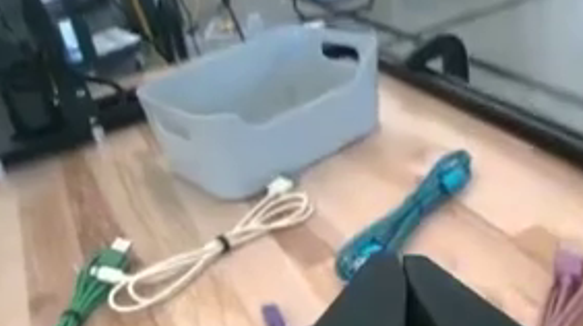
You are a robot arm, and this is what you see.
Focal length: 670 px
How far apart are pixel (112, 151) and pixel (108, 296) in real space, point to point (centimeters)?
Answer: 26 cm
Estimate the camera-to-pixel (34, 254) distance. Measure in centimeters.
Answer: 55 cm
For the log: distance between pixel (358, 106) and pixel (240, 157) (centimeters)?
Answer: 12 cm
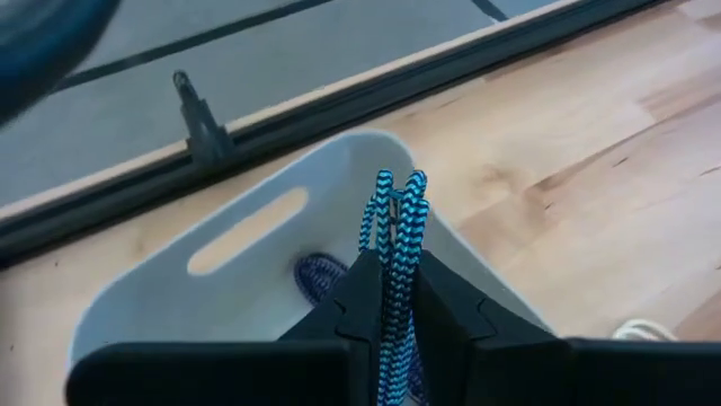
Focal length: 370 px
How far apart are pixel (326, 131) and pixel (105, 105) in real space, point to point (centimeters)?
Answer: 152 cm
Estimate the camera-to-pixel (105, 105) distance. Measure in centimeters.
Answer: 138 cm
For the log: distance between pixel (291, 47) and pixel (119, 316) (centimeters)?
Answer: 156 cm
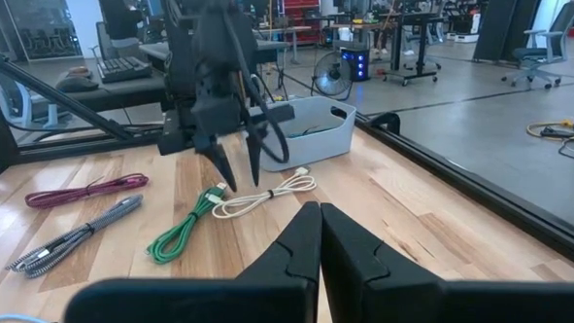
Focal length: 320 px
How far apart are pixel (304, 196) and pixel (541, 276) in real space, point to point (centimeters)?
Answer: 28 cm
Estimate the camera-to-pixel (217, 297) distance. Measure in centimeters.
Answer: 4 cm
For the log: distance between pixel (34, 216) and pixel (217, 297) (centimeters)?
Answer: 55 cm
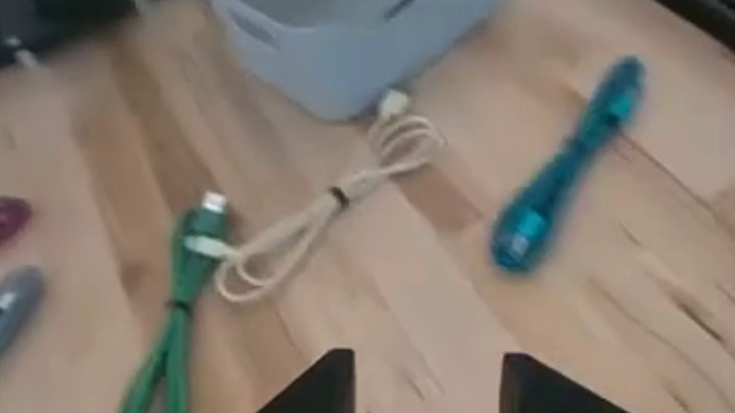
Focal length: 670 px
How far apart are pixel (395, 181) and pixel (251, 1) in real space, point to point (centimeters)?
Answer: 19 cm
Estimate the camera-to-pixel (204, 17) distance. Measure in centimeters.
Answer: 57 cm
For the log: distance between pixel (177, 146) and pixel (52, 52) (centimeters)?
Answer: 20 cm
